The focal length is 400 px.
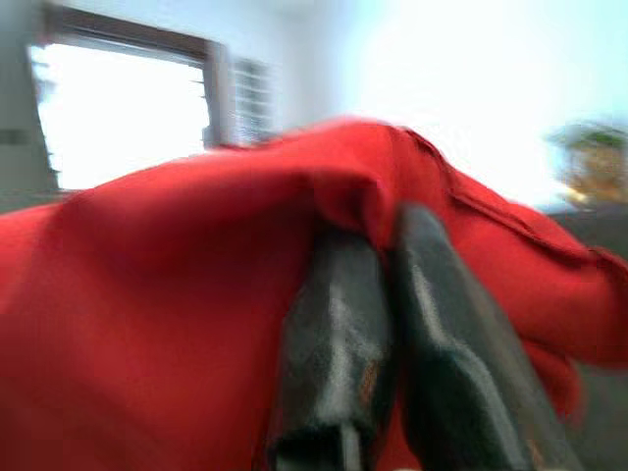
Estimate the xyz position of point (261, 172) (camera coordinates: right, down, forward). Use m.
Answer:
(-0.009, -0.010, 0.071)

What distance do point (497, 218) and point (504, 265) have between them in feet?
0.049

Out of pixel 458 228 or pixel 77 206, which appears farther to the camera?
pixel 458 228

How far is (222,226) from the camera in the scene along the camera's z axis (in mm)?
76

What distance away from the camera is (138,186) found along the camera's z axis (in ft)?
0.254

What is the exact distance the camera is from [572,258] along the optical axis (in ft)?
0.350

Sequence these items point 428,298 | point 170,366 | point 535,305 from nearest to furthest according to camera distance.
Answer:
point 428,298 < point 170,366 < point 535,305

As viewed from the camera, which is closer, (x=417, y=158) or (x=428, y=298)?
(x=428, y=298)

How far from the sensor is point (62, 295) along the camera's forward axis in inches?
3.10

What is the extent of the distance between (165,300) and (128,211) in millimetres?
20

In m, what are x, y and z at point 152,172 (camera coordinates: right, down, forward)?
(-0.032, -0.012, 0.079)

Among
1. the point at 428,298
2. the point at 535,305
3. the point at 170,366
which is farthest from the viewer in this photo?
the point at 535,305

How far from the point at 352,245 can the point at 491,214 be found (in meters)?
0.064

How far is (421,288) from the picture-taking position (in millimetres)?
61

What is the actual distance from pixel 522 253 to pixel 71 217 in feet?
0.361

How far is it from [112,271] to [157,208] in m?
0.018

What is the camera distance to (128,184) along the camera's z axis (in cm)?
7.8

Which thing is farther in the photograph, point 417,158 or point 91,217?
point 417,158

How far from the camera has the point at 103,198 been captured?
7.8cm

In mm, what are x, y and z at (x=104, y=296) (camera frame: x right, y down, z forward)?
(-42, 13, 80)

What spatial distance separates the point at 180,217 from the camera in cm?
7.5

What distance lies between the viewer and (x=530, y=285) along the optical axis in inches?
4.10
